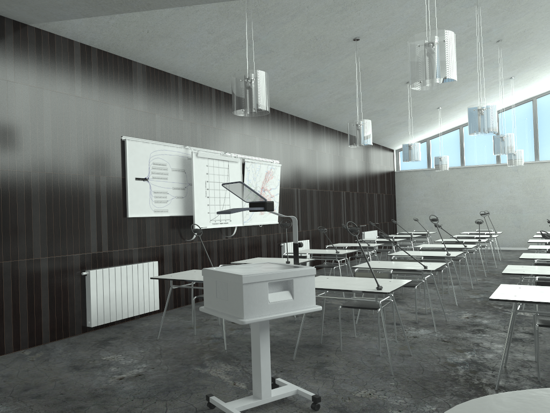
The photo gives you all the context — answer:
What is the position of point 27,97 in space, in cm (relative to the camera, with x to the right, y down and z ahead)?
(-250, -110, 480)

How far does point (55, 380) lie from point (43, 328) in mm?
1242

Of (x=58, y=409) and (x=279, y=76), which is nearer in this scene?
(x=58, y=409)

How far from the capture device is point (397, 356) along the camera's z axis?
4.19 metres

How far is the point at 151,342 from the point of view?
4841 millimetres

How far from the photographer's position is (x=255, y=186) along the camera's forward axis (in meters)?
8.14

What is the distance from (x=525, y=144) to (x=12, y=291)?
45.7 feet

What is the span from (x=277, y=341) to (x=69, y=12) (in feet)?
12.0

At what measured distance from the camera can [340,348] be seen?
172 inches

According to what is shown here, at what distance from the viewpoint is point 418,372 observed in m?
3.75

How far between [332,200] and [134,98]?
6.17 m

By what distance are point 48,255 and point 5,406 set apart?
190cm

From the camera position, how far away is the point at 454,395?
3.29 m

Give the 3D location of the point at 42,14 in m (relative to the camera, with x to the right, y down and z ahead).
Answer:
(-2.18, -1.80, 4.45)

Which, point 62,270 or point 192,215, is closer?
point 62,270

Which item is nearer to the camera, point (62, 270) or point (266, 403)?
point (266, 403)

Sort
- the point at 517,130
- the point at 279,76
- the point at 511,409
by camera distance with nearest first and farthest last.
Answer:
the point at 511,409, the point at 279,76, the point at 517,130

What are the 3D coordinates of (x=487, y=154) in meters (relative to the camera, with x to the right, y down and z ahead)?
(6.48, -1.58, 14.53)

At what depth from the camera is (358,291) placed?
3753mm

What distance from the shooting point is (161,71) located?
6507 millimetres

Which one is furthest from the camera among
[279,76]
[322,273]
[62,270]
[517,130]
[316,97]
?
[517,130]

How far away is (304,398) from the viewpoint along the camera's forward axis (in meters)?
3.32

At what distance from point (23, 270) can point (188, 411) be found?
2.55 meters
